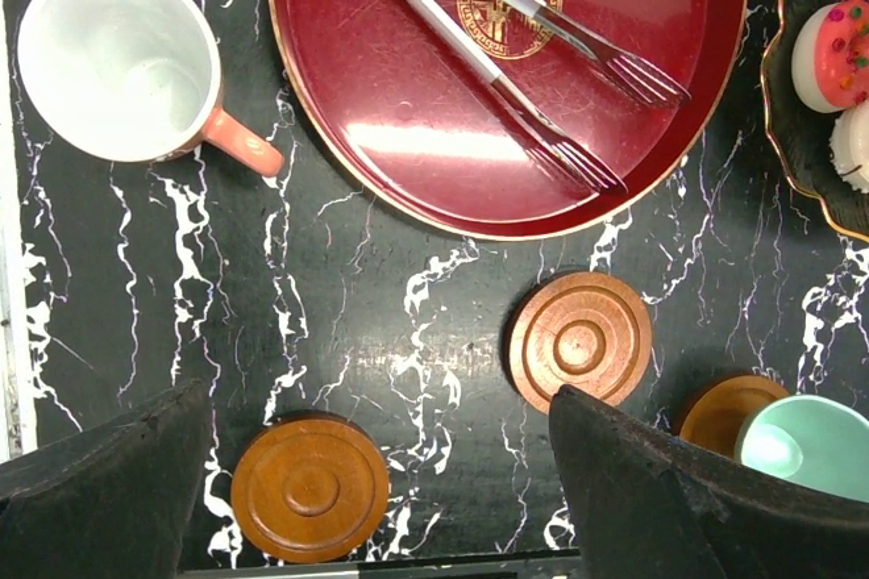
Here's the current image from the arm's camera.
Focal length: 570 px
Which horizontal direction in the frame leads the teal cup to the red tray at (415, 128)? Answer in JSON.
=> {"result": "left"}
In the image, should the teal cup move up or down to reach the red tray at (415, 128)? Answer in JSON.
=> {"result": "up"}
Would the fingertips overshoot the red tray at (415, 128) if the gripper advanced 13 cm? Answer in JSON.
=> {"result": false}
